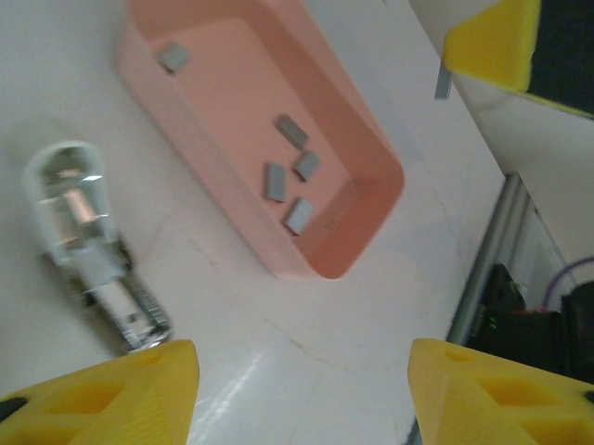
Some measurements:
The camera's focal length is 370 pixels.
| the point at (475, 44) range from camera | 5.5 in. |
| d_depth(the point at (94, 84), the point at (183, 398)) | 4.0 in. |
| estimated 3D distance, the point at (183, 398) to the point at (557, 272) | 25.6 in. |
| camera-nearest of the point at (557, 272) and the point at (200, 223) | The point at (200, 223). |
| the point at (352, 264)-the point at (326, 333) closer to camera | The point at (352, 264). |
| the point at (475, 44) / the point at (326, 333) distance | 7.2 in. |
